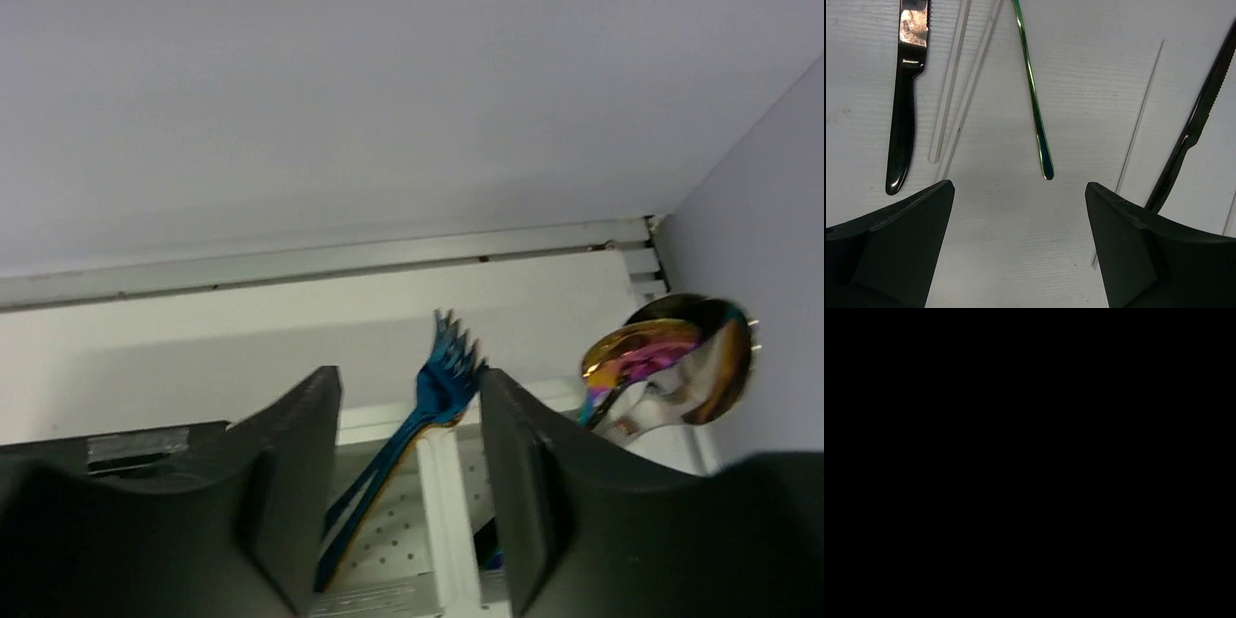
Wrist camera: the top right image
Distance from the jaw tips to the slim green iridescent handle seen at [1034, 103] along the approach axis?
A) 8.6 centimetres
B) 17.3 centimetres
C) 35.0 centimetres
A
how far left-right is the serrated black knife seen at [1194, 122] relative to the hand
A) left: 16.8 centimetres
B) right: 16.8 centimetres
B
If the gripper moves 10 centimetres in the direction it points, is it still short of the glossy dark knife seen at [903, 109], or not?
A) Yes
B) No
B
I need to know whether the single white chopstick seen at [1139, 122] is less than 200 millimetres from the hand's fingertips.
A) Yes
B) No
A
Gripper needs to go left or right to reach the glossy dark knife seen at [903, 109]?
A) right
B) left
B
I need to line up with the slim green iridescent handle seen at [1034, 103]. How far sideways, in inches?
right: 0.4 inches
